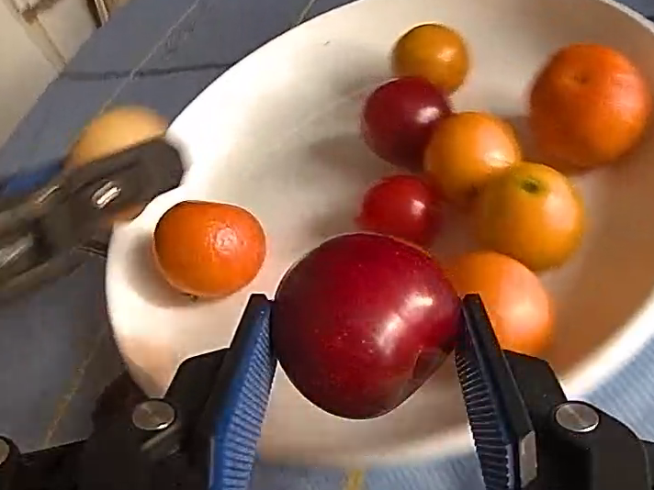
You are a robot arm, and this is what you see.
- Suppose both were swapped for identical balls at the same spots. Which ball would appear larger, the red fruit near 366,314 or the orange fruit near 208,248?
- the red fruit
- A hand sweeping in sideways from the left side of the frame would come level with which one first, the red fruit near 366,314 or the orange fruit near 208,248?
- the orange fruit
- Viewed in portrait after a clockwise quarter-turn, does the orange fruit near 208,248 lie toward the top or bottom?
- top
